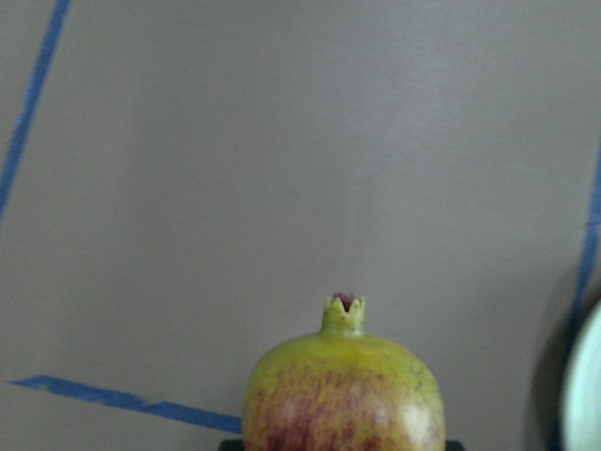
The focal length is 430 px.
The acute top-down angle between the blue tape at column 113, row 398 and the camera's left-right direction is 12°.
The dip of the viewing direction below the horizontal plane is 84°.
